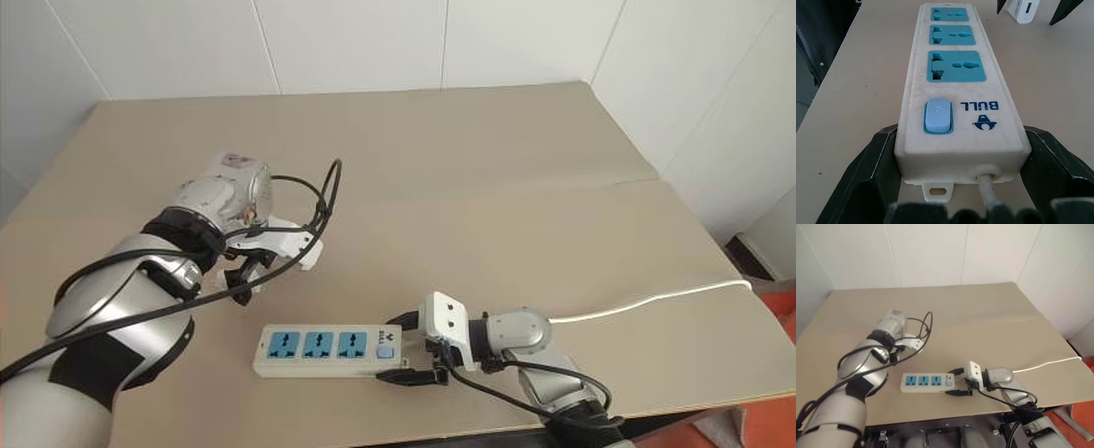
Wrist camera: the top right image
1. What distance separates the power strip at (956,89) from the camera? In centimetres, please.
9.3 centimetres
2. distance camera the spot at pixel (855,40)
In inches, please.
8.2 inches
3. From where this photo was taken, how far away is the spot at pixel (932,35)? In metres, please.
0.134 metres
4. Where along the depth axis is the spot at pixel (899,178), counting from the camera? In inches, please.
3.1 inches
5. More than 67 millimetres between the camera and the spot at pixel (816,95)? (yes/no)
yes
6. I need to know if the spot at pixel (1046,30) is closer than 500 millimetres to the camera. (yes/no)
yes
